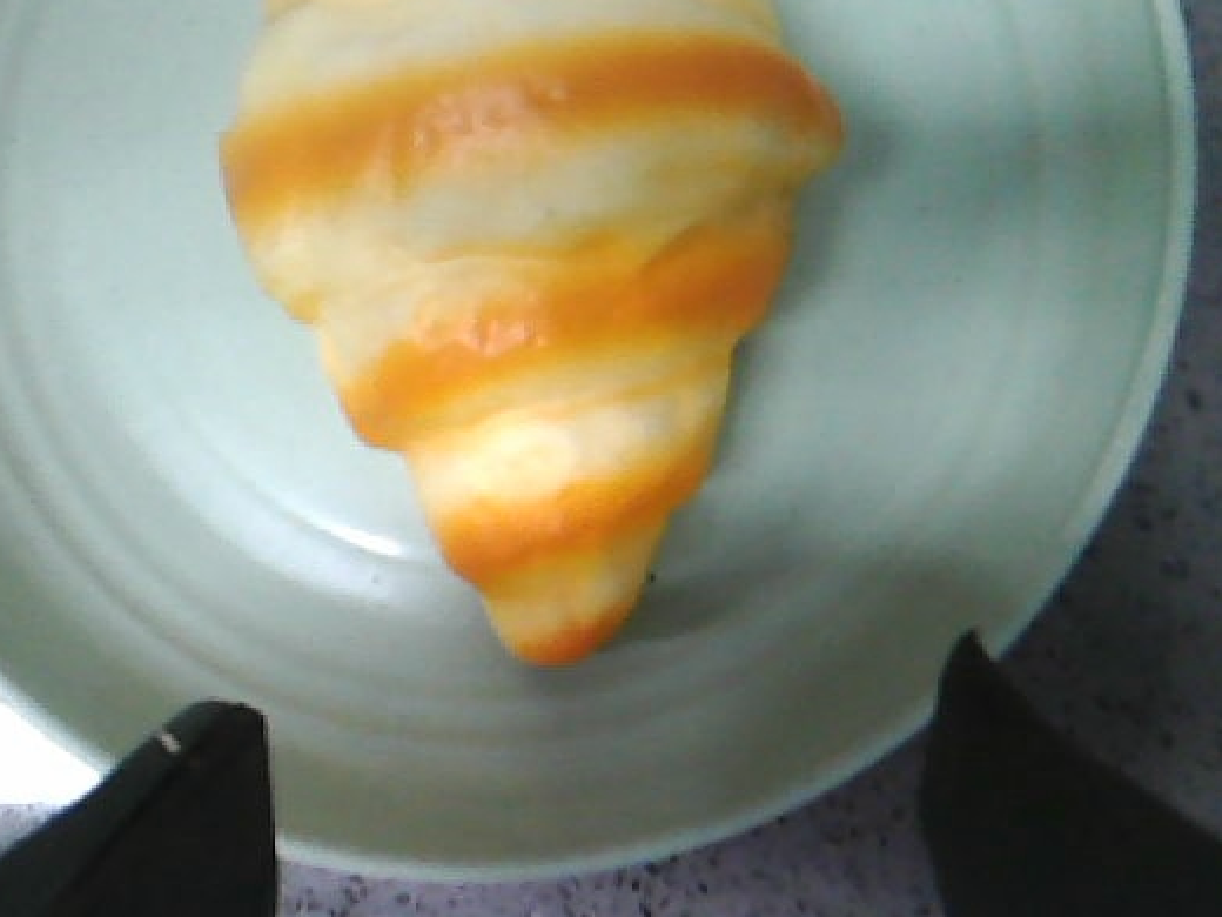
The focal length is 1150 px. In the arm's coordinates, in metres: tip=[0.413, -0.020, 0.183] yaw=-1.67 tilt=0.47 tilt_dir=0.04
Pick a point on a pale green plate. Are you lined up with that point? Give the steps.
Pale green plate: at (97, 464)
Spot straight below the gripper: (611, 724)
Error right in the image ≈ -0.076 m
Error up in the image ≈ 0.040 m
Image right, in the arm's axes = (cos(yaw), sin(yaw)) = (cos(-1.67), sin(-1.67)) = (-0.099, -0.995)
Image up, in the arm's axes = (-sin(yaw), cos(yaw)) = (0.995, -0.099)
Move = error right × image right + error up × image up = -0.076 × (-0.099, -0.995) + 0.040 × (0.995, -0.099) = (0.047, 0.072) m
New position = tip + move = (0.413, -0.020) + (0.047, 0.072) = (0.460, 0.052) m
Distance to move = √(0.047² + 0.072²) = 0.086 m
Lined up (within 0.02 m)? 0.086 ≥ 0.02, so no
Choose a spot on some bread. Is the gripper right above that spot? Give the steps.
Bread: at (520, 149)
Spot straight below the gripper: (611, 724)
Error right in the image ≈ -0.006 m
Error up in the image ≈ 0.070 m
Image right, in the arm's axes = (cos(yaw), sin(yaw)) = (cos(-1.67), sin(-1.67)) = (-0.099, -0.995)
Image up, in the arm's axes = (-sin(yaw), cos(yaw)) = (0.995, -0.099)
Move = error right × image right + error up × image up = -0.006 × (-0.099, -0.995) + 0.070 × (0.995, -0.099) = (0.070, -0.001) m
New position = tip + move = (0.413, -0.020) + (0.070, -0.001) = (0.483, -0.021) m
Distance to move = √(0.070² + (-0.001)²) = 0.070 m
Lined up (within 0.02 m)? 0.070 ≥ 0.02, so no
